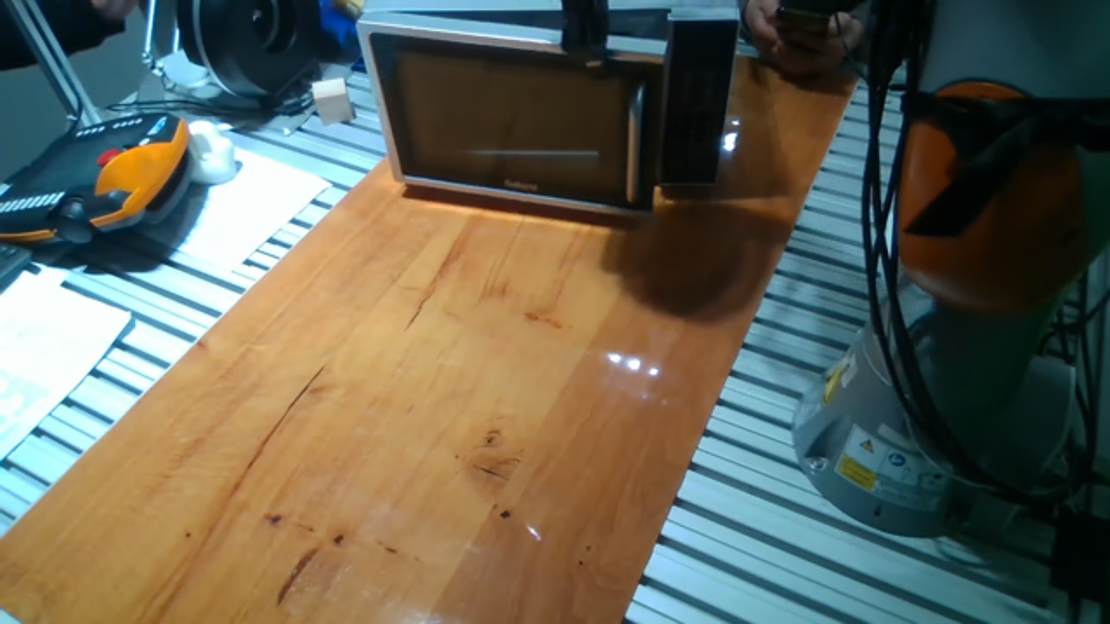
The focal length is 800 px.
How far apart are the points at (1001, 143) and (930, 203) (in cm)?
5.4
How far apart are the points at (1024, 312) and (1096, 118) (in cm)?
12.4
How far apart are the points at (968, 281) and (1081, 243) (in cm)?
6.5
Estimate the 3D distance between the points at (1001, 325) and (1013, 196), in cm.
8.9
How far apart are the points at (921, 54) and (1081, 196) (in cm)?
13.0
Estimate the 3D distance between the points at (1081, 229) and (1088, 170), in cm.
3.7
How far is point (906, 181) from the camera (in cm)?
52.2
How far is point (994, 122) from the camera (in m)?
0.47
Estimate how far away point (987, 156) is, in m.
0.48
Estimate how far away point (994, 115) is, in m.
0.47
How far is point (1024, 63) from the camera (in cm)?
45.3
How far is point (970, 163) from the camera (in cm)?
48.3
